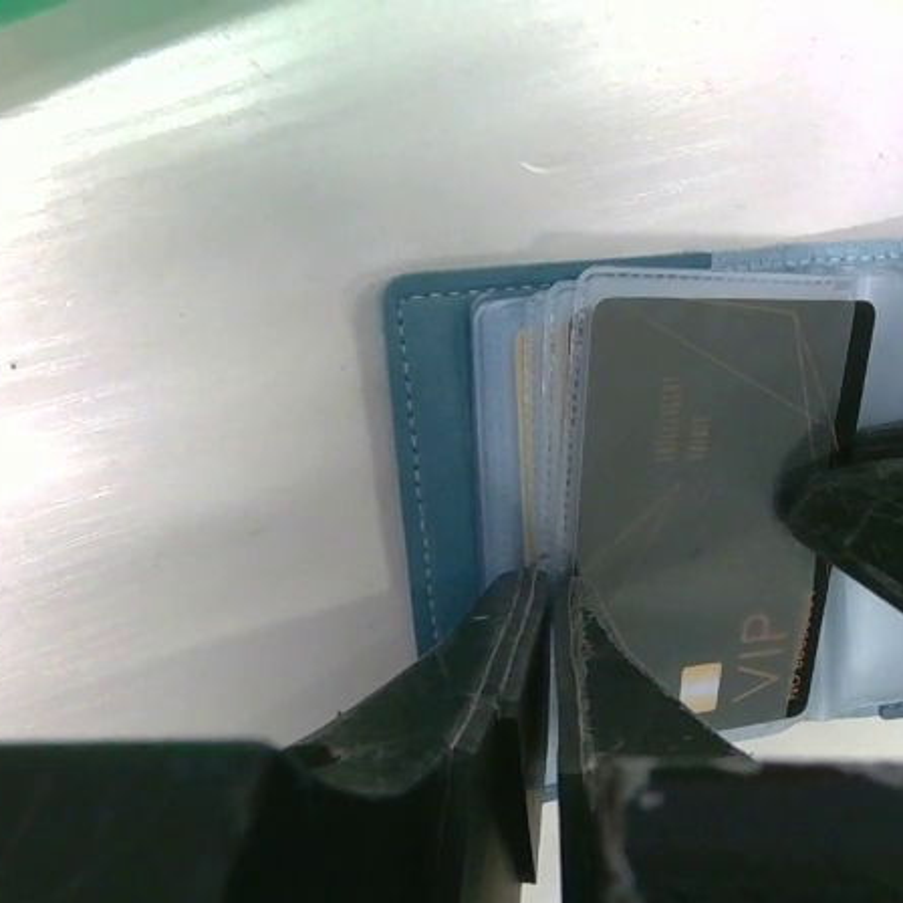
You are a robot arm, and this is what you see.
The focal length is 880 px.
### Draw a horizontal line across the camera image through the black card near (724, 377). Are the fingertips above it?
no

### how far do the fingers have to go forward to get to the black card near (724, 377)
2.7cm

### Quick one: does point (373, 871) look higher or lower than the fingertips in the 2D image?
lower

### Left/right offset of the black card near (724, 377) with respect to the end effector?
right by 2.9cm

